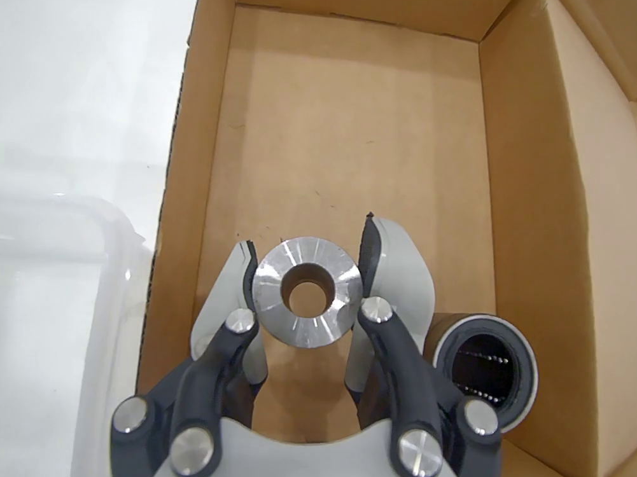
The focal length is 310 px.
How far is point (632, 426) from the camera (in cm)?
16.2
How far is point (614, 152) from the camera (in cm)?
21.1
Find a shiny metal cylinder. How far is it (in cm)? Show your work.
Pixel: (297, 261)
Edge pixels: (288, 343), (325, 239)
Span in the image = √((325 − 288)² + (343 − 239)²) = 110 px
Physical span ≈ 4.1 cm
Depth = focal length × physical span / span in the image = 310 × 4.1 / 110 = 11.6 cm
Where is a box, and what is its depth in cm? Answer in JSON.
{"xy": [416, 81], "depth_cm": 23.7}
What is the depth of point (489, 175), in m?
0.229
